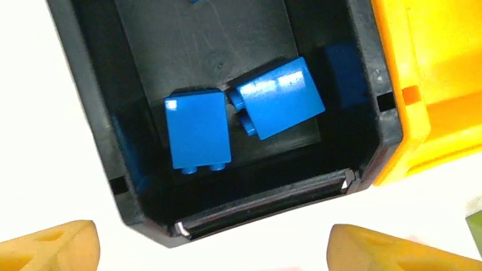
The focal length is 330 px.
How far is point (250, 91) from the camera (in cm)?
17.0
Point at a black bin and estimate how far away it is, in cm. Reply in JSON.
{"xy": [138, 42], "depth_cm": 19.8}
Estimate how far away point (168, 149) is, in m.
0.208
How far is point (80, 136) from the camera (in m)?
0.208
